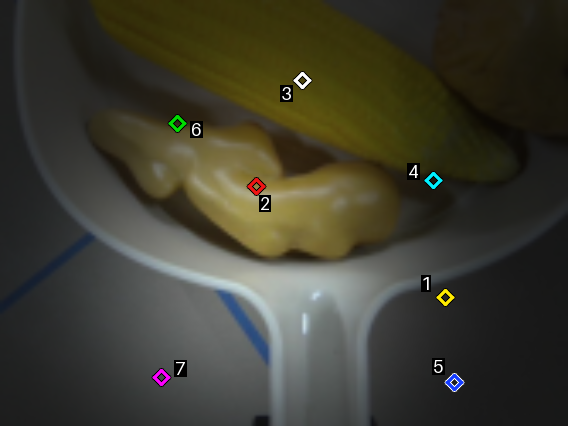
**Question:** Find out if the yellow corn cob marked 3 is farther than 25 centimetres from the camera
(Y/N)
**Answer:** N

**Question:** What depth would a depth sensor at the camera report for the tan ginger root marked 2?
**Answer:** 16.5 centimetres

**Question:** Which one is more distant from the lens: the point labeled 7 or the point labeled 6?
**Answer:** The point labeled 7

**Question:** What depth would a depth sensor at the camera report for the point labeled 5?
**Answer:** 33.0 centimetres

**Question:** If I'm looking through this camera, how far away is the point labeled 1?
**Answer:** 34.3 centimetres

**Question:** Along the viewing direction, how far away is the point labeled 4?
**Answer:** 18.2 centimetres

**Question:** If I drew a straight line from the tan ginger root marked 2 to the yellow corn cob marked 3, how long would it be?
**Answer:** 4.5 centimetres

